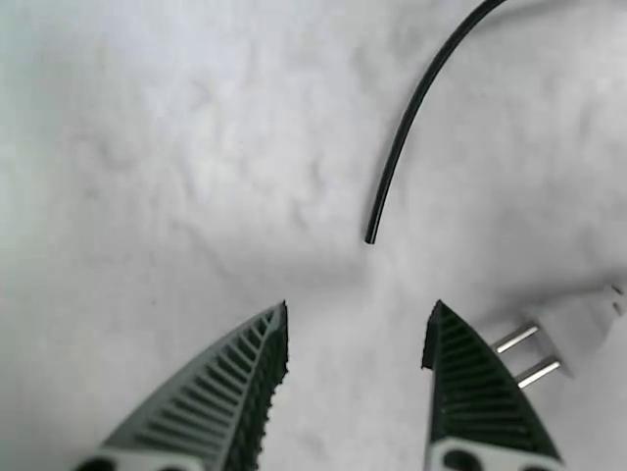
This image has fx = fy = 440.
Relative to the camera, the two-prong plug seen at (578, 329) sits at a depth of 12.9cm.
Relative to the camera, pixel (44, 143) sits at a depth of 14.6cm.
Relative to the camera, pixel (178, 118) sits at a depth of 14.1cm.
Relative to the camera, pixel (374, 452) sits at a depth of 14.0cm.
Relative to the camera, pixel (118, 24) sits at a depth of 14.1cm.
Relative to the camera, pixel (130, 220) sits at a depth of 14.4cm.
